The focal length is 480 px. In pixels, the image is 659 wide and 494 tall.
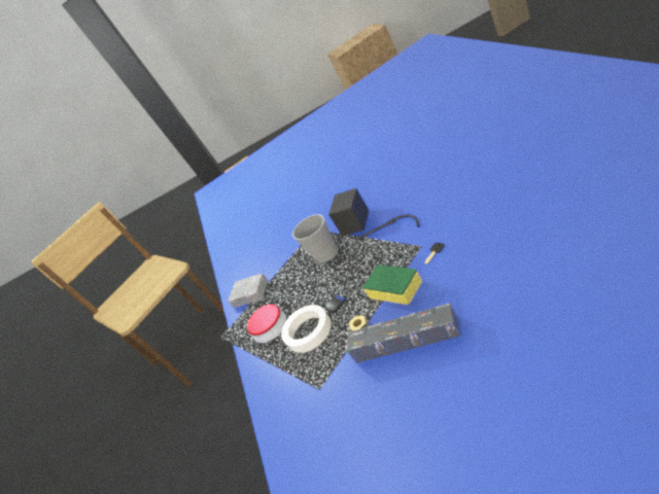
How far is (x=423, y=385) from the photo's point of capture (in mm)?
778

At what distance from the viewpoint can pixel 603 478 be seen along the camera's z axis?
568 mm

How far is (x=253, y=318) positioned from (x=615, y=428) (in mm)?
708

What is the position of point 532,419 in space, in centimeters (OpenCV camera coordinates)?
(27.6, 23.4, 65.6)

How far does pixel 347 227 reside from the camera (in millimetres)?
1178

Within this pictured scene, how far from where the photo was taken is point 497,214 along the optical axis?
0.98m

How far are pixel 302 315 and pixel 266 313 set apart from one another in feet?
0.29

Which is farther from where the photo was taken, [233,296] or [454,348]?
[233,296]

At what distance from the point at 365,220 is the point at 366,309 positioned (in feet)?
0.95

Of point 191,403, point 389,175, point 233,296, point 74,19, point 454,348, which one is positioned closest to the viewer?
point 454,348

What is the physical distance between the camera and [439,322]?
803mm

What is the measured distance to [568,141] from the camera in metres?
1.04

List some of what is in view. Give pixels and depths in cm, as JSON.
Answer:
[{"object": "sponge", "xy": [392, 284], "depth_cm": 93.2}, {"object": "box", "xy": [349, 212], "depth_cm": 114.3}]

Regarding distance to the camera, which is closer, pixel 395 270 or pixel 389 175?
pixel 395 270

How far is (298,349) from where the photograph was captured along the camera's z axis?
96.6cm

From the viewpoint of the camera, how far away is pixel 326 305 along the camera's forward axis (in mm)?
1023

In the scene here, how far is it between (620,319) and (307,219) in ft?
2.25

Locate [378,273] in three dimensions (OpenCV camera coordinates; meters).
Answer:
(0.099, 0.053, 0.977)
